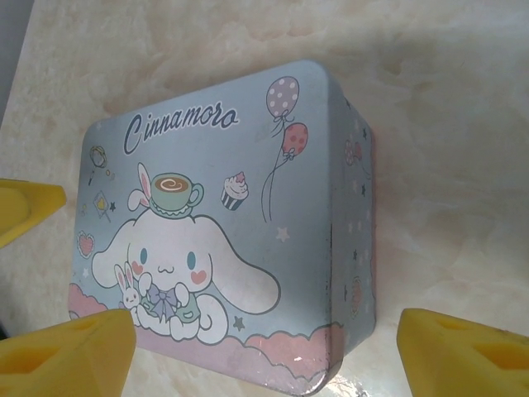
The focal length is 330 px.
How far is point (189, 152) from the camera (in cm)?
15.7
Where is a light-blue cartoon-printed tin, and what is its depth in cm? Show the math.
Position in the image: (225, 227)
Edges: (222, 84), (222, 372)
Span in the image = 372 − 84 = 288 px
Physical span ≈ 12.6 cm
Depth = focal length × physical span ÷ span in the image = 330 × 12.6 ÷ 288 = 14.4 cm
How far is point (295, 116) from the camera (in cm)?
12.8
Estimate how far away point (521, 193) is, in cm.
14.6
